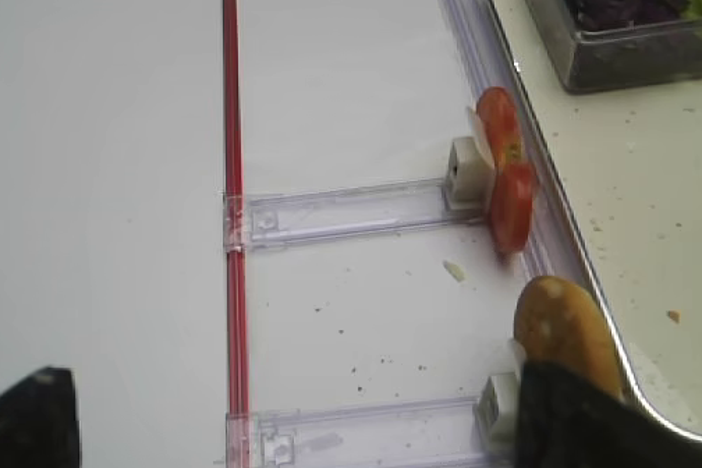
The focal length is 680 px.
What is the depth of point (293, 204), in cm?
41.4
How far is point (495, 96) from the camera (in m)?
0.367
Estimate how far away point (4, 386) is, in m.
0.368
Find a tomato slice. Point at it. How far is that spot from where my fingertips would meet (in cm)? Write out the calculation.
Where the fingertips would meet: at (298, 412), depth ≈ 12.1 cm
Tomato slice: at (511, 195), depth ≈ 33.5 cm
Forward = object depth - fingertip depth = 33.5 - 12.1 = 21.4 cm
Right of the fingertips ≈ 10.6 cm
Down from the fingertips ≈ -5.7 cm
Straight-line distance = √(forward² + right² + down²) = √(21.4² + 10.6² + (-5.7)²) = 24.6 cm
